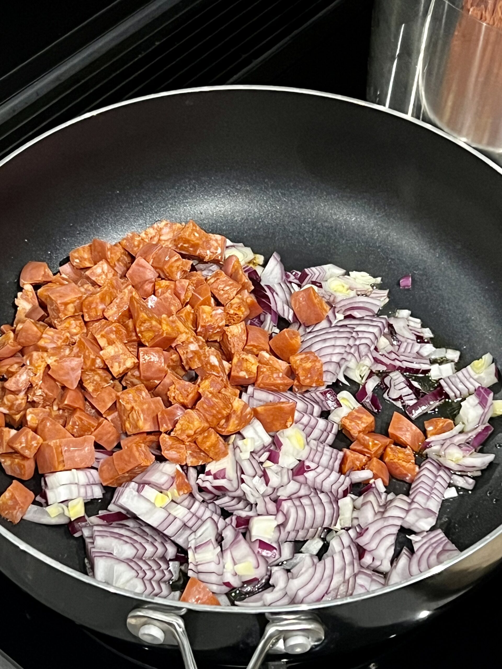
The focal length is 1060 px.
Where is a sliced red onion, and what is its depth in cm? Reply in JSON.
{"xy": [430, 551], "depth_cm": 49.0}
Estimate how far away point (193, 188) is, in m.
0.618
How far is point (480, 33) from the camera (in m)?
0.526
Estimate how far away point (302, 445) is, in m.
0.523
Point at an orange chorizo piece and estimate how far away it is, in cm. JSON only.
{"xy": [276, 415], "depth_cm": 52.4}
